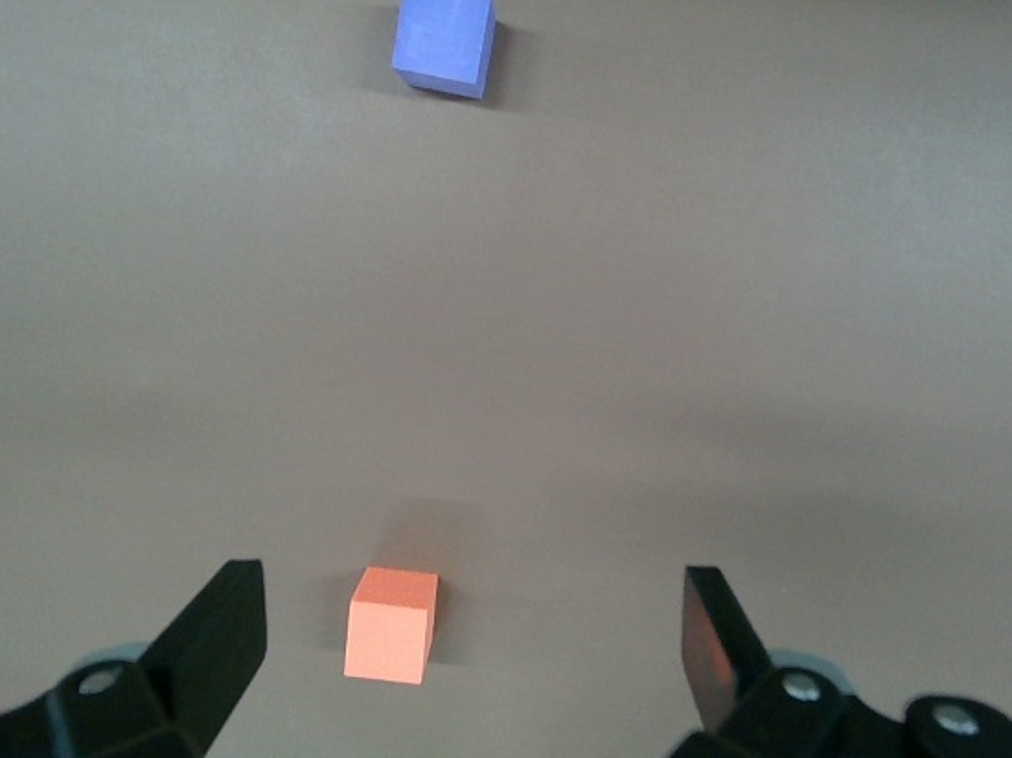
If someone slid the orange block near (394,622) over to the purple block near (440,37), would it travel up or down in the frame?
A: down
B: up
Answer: B: up
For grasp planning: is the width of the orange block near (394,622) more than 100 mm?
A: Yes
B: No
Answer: B: No
